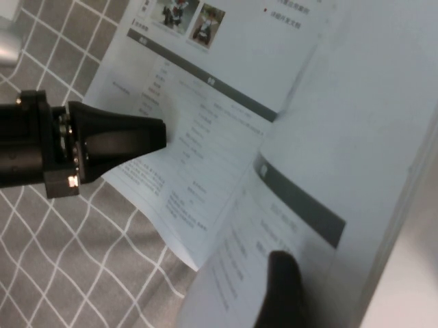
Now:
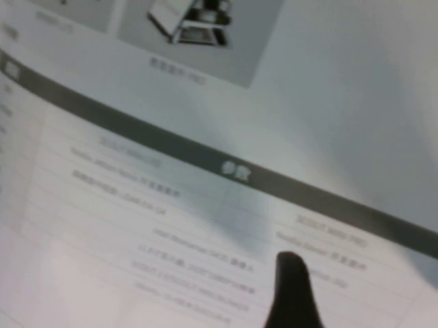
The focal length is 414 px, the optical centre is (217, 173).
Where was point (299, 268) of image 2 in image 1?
on the gripper
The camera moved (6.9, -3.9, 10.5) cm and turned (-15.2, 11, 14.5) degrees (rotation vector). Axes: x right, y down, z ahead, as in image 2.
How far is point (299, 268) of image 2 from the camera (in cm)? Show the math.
In image 1: it moves with the camera, so can't triangulate
Depth by eye ≈ 10.5 cm
